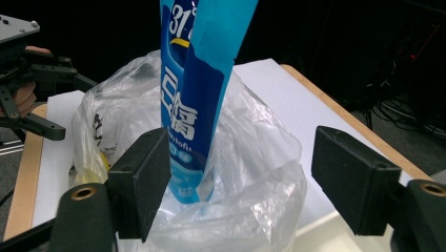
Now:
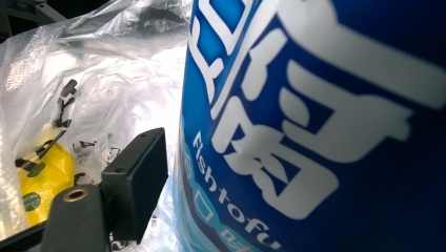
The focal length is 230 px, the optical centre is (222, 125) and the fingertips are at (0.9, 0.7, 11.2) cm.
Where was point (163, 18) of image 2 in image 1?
[146, 77]
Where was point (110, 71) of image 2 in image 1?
[115, 106]
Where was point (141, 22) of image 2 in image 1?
[135, 80]
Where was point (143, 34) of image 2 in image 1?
[136, 85]
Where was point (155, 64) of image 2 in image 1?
[141, 99]
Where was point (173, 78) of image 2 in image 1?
[151, 104]
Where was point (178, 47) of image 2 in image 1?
[154, 89]
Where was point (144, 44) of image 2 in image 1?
[136, 90]
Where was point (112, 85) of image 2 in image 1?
[116, 114]
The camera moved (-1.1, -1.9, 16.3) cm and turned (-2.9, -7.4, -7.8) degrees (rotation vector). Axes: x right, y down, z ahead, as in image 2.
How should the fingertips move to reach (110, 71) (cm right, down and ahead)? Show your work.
Same point in image 1: (115, 106)
Lens distortion: small
Without the rotation = (115, 106) rotated by (2.9, 7.4, 7.8) degrees = (153, 84)
Parallax in x = 153 - 110 = 43 px
Pixels from centre = 153 - 222 = -69 px
Depth = (focal length · move right - pixels from centre · move ahead) / parallax = (230 · (-1.1) - (-69) · 16.3) / 43 = (-253 - (-1124.7)) / 43 = 871.7 / 43 = 20.3 cm
Right of the camera = (x - centre x) · depth / focal length = (110 - 222) · 20.3 / 230 = -9.9 cm
Down from the camera = (y - centre y) · depth / focal length = (71 - 125) · 20.3 / 230 = -4.8 cm
From the fingertips = (right, down, depth) - fingertips = (-9.9, -4.8, 20.3) - (0.9, 0.7, 11.2) = (-10.8, -5.5, 9.1) cm
Between the fingers? no
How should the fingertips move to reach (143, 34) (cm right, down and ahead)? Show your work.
Same point in image 1: (136, 85)
Lens distortion: small
Without the rotation = (136, 85) rotated by (2.9, 7.4, 7.8) degrees = (174, 66)
Parallax in y = 66 - 34 = 32 px
Pixels from centre = 66 - 125 = -59 px
Depth = (focal length · move down - pixels from centre · move ahead) / parallax = (230 · (-1.9) - (-59) · 16.3) / 32 = (-437 - (-961.7)) / 32 = 524.7 / 32 = 16.4 cm
Right of the camera = (x - centre x) · depth / focal length = (143 - 222) · 16.4 / 230 = -5.6 cm
Down from the camera = (y - centre y) · depth / focal length = (34 - 125) · 16.4 / 230 = -6.5 cm
From the fingertips = (right, down, depth) - fingertips = (-5.6, -6.5, 16.4) - (0.9, 0.7, 11.2) = (-6.5, -7.2, 5.2) cm
Between the fingers? no
